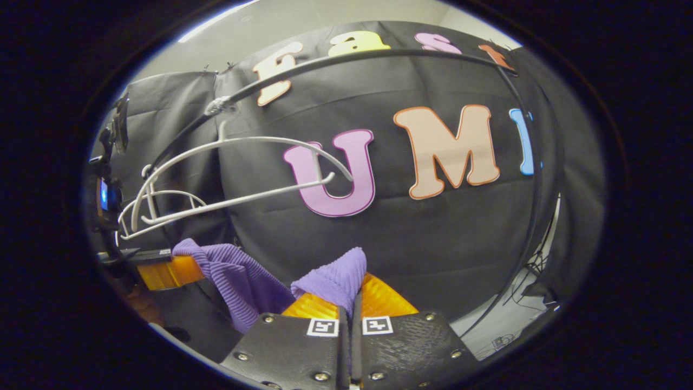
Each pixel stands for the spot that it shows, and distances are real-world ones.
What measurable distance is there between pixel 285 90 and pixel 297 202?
476mm

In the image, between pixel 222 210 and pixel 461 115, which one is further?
pixel 222 210

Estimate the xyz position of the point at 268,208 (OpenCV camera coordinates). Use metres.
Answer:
(-0.289, 0.038, 0.587)

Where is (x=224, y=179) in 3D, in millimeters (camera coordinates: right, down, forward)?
(-523, -97, 600)

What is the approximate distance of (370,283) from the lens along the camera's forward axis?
0.11 metres

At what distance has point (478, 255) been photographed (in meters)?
0.51

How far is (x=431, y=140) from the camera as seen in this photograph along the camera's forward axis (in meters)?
0.43

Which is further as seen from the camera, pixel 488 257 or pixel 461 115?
pixel 488 257

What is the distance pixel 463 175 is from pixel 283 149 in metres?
0.59

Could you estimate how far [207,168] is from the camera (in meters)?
0.52

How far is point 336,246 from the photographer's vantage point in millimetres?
583

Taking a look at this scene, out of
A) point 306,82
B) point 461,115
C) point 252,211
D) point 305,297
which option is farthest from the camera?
point 252,211

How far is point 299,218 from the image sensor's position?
575 millimetres

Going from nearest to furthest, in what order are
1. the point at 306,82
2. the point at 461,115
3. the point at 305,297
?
the point at 305,297, the point at 461,115, the point at 306,82

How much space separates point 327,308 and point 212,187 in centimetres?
72.6

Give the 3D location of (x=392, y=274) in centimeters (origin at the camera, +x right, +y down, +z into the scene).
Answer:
(16.7, 32.3, 58.4)

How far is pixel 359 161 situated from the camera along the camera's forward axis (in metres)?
0.50

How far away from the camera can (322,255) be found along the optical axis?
1.964 ft

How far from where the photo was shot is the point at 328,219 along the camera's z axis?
0.56 m

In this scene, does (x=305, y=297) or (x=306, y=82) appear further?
(x=306, y=82)

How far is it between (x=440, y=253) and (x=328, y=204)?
1.458ft

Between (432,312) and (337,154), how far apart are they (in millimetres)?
503

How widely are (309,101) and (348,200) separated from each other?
400mm
